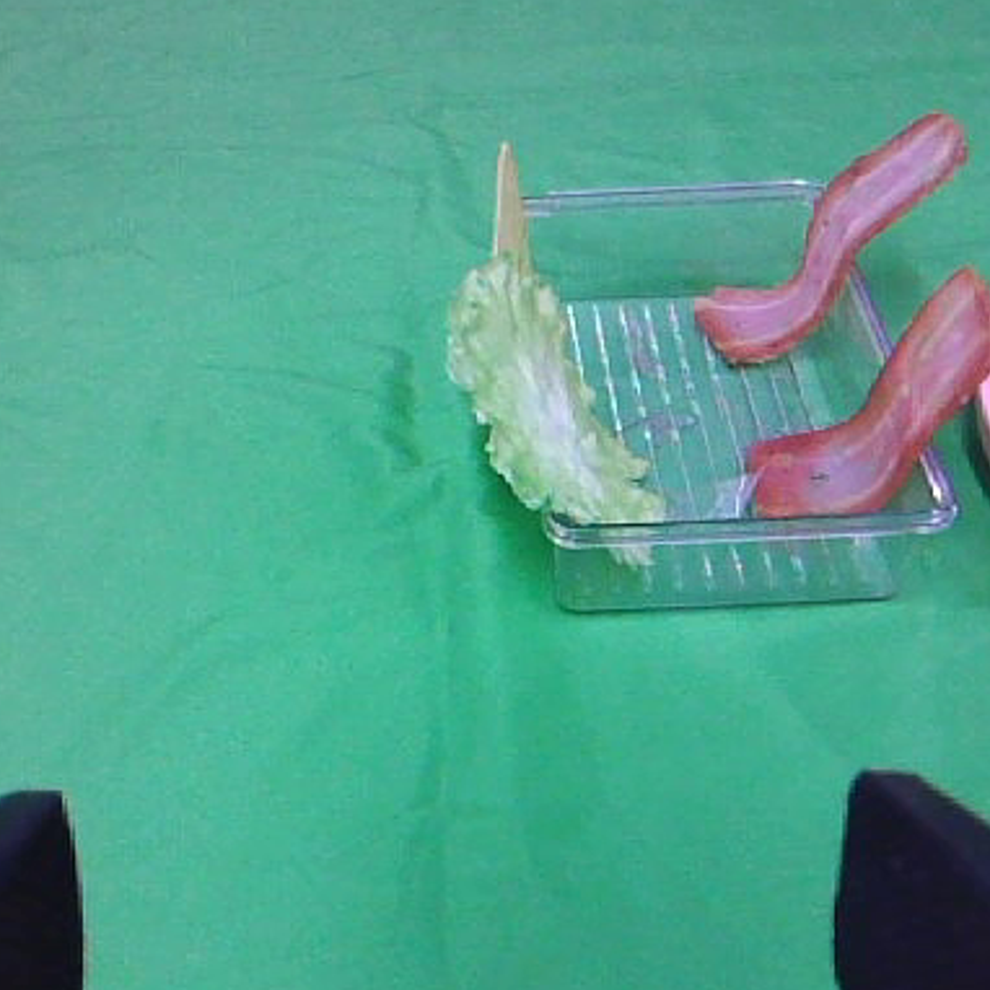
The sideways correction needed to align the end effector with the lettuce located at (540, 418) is 0.035 metres to the right.
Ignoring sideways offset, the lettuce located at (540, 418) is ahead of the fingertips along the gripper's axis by 0.314 metres.
